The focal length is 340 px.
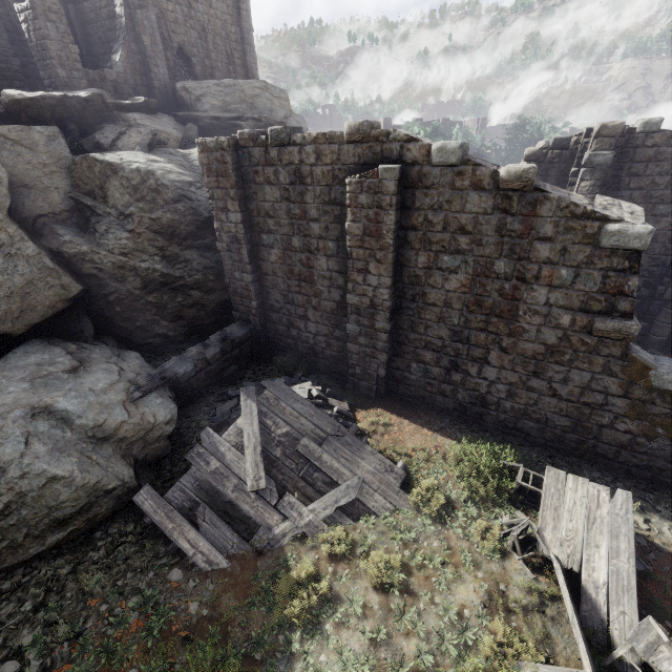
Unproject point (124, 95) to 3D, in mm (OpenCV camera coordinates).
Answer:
(-11561, -13167, 18359)

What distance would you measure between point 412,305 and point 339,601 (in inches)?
265

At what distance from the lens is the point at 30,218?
11.2 m

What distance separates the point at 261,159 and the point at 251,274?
357 centimetres

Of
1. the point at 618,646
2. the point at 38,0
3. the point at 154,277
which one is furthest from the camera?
the point at 38,0

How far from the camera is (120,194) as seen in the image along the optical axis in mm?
11938

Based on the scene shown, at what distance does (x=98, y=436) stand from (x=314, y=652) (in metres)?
6.33

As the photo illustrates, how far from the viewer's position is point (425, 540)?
6.85 meters

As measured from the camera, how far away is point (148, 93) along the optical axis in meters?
19.6

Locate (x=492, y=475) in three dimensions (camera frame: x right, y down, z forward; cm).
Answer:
(372, 329, 796)

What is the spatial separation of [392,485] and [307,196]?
305 inches

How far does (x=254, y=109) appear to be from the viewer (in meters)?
21.1

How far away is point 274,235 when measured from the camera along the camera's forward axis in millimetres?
10492

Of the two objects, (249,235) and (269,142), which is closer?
(269,142)

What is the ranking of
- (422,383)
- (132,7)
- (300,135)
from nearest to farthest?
1. (300,135)
2. (422,383)
3. (132,7)

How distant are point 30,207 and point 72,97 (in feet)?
18.2

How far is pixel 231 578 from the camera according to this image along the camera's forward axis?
6.16 meters

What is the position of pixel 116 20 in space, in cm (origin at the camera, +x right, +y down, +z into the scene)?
(-1179, -1692, 1802)

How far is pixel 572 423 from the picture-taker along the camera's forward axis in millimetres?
8516

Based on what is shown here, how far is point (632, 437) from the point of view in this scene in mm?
7949

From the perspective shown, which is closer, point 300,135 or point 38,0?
point 300,135

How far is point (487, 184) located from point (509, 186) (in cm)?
44
